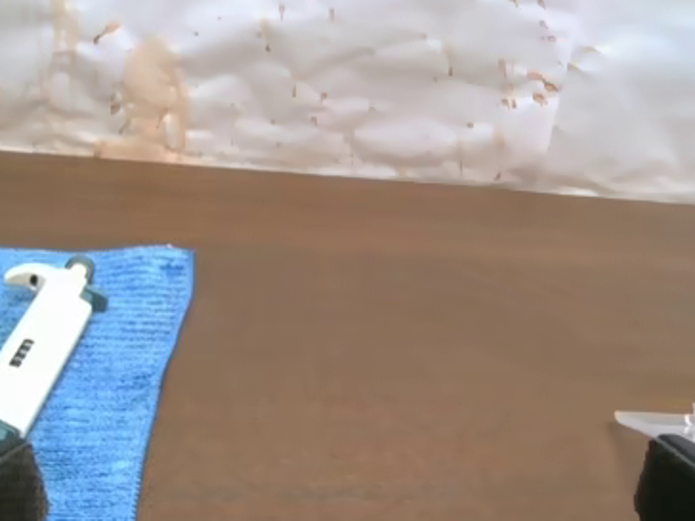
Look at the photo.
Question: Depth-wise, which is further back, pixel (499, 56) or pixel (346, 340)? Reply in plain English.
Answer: Comparing pixel (346, 340) and pixel (499, 56), the more distant object is pixel (499, 56).

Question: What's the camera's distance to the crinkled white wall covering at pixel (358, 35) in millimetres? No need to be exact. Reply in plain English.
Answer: The crinkled white wall covering at pixel (358, 35) is at a depth of 562 mm.

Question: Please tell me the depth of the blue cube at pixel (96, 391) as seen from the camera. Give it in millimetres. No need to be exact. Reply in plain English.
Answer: I can't answer that: there isn't a blue cube in the photo.

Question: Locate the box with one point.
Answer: I don't see any box in this image.

